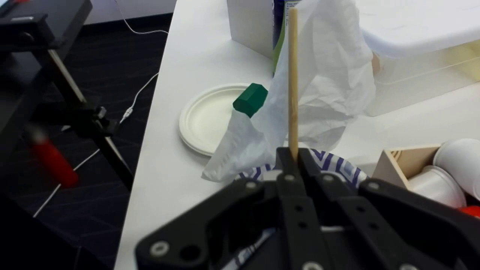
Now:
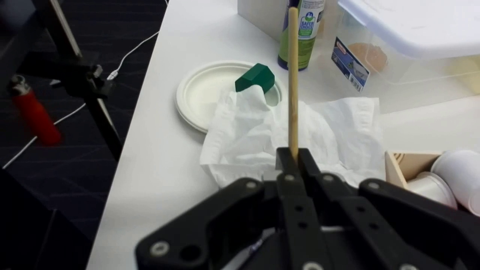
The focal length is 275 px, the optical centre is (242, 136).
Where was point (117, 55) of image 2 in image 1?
[129, 93]
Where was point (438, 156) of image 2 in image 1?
[437, 149]
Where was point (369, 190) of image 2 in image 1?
on the gripper
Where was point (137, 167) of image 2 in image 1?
[148, 196]
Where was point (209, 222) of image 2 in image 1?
on the gripper
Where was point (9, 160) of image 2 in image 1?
[39, 208]
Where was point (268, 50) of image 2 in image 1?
[263, 69]
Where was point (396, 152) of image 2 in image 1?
[393, 150]
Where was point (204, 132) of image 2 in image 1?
[208, 156]
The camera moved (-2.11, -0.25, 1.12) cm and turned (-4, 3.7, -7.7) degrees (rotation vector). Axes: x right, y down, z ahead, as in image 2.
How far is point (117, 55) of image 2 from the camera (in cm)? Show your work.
Same point in image 1: (129, 93)
Lens distortion: small
Without the rotation = (129, 93) rotated by (4, -3.7, 7.7) degrees = (114, 55)
Shift in x = 114 - 117 = -3 px, too small to triangulate
Estimated depth ≈ 180.5 cm
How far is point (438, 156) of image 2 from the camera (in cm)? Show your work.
Same point in image 1: (437, 149)
Lens distortion: small
Without the rotation = (437, 149) rotated by (4, -3.7, 7.7) degrees = (409, 153)
Shift in x = 409 - 438 = -29 px
Pixels from centre = 409 - 242 = 167 px
Depth = (focal length · move right - pixels from centre · move ahead) / shift = (275 · (-2.11) - 167 · 1.12) / (-29) = (-580.25 - 187.04) / (-29) = -767.29 / (-29) = 26.5 cm
